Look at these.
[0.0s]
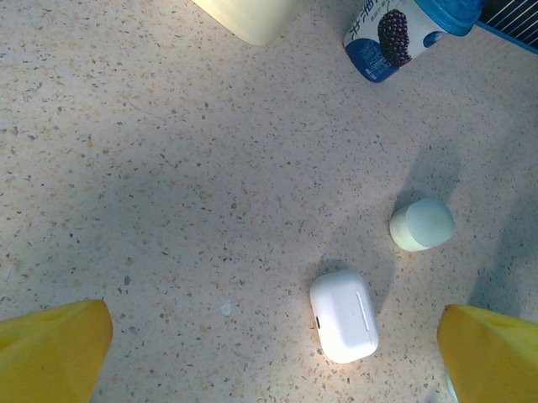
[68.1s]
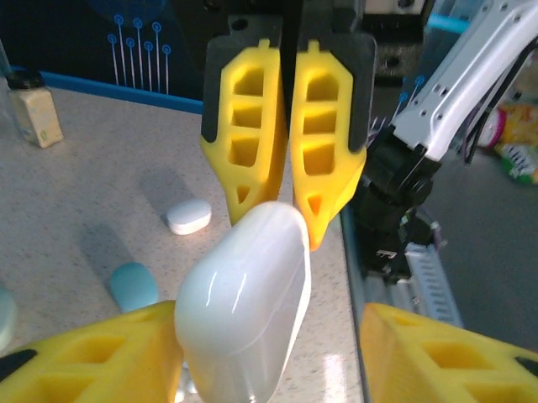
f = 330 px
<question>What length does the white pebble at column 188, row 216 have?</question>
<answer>62 millimeters</answer>
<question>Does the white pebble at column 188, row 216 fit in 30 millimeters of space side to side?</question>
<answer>no</answer>
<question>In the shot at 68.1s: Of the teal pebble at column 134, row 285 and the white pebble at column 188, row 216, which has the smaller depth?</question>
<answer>the teal pebble</answer>
